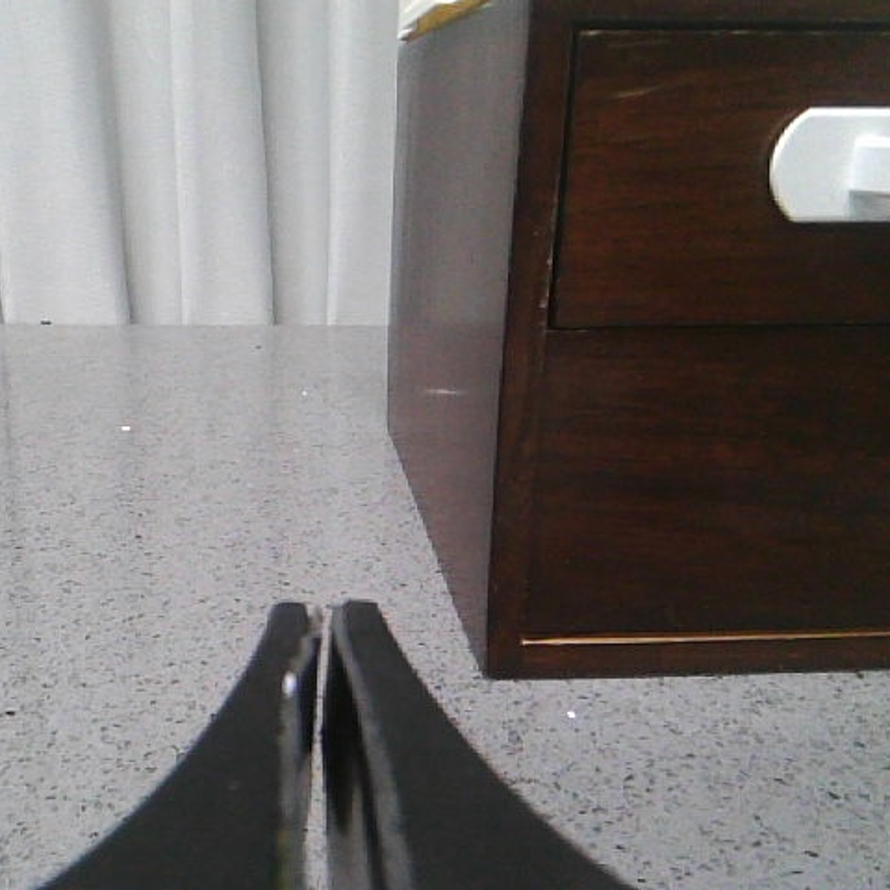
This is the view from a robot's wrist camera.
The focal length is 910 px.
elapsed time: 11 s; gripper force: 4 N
Where does the white handle at pixel (842, 165) sit, left or right, with respect to the gripper?
Right.

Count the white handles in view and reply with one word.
One

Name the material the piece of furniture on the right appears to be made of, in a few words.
Dark brown wood

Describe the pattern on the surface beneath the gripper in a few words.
Grey with dark speckles

Is the drawer at pixel (694, 186) still farther away than 8 in along the line the tool tip is pointing? Write 1 for yes and 0 for no.
0

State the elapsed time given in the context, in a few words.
11 seconds

